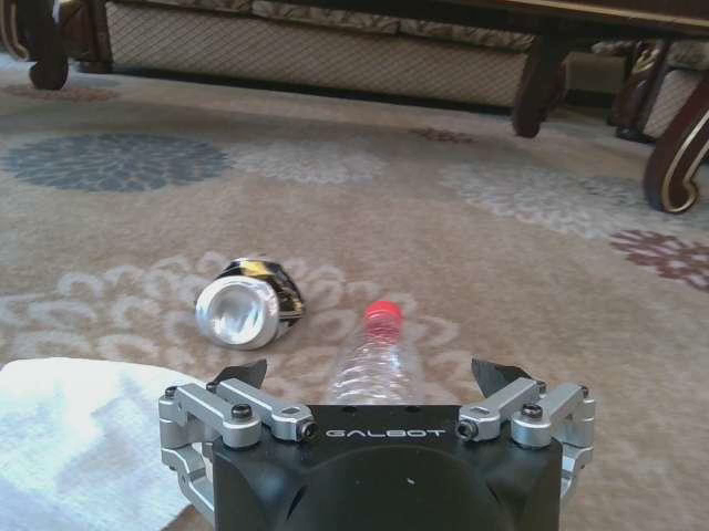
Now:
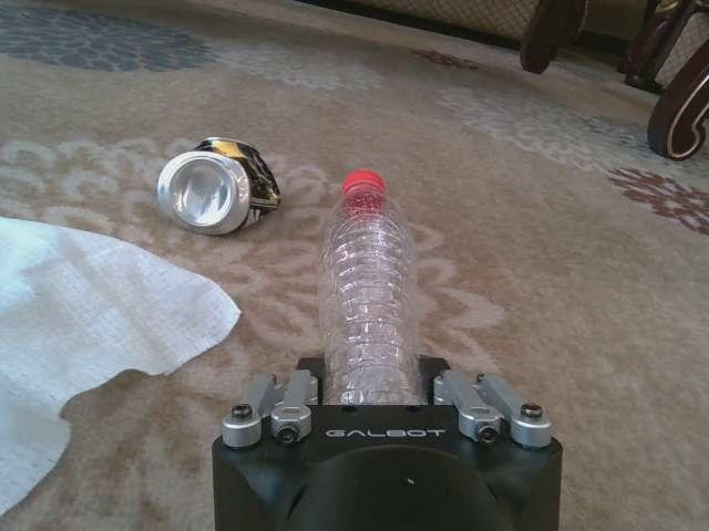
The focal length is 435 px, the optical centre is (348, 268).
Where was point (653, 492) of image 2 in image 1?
out of view
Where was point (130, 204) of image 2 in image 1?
[171, 325]
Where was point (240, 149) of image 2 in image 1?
[266, 267]
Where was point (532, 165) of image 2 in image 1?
[535, 238]
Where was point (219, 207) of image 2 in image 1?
[253, 325]
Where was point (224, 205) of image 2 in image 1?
[256, 323]
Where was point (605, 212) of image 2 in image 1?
[611, 281]
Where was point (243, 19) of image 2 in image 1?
[253, 120]
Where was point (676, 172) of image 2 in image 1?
[676, 227]
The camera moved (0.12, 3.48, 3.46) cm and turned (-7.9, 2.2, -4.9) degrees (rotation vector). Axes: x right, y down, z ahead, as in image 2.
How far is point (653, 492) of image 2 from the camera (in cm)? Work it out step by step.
Match in image 1: out of view, so can't triangulate
Estimated depth: about 22.1 cm
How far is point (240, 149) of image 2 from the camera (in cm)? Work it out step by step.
Match in image 1: (266, 267)
Lens distortion: small
Corrected for the turn = (266, 267) rotated by (7.9, -2.2, 4.9) degrees = (251, 199)
Shift in y = 199 - 149 = 50 px
Pixels from centre = 199 - 268 = -69 px
Depth = (focal length * move down - pixels from centre * move ahead) / shift = (435 * 3.48 - (-69) * 3.46) / 50 = (1513.8 - (-238.74)) / 50 = 1752.54 / 50 = 35.1 cm
